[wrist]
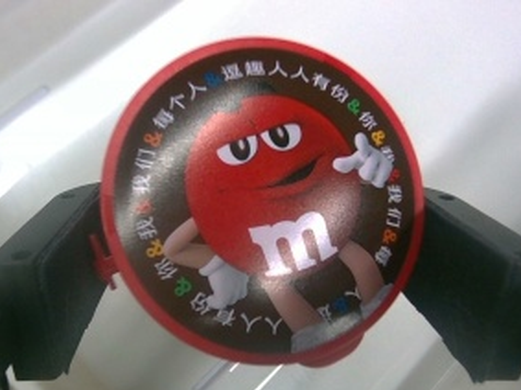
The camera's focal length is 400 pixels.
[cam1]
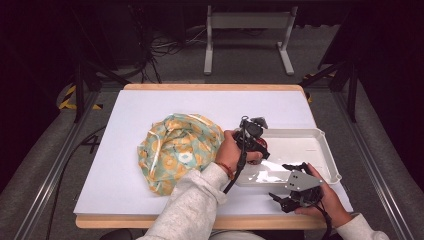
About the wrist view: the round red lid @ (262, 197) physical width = 2.3 in
